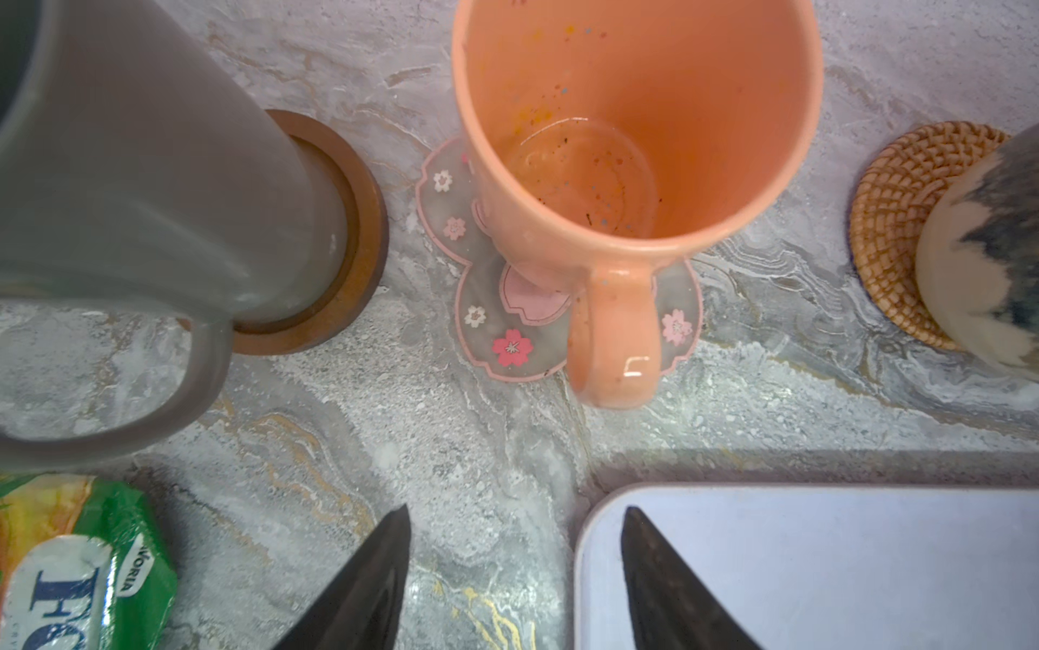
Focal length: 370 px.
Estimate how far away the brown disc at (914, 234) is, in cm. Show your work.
True size ≈ 9.7 cm
Opposite edges: (894, 322), (941, 122)
Apparent size = √((941 - 894)² + (322 - 122)²) = 205 px
Depth = focal length × true size / apparent size = 370 × 9.7 / 205 = 17.5 cm
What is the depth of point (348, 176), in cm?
17.2
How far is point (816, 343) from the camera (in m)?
0.179
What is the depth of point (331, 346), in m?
0.177
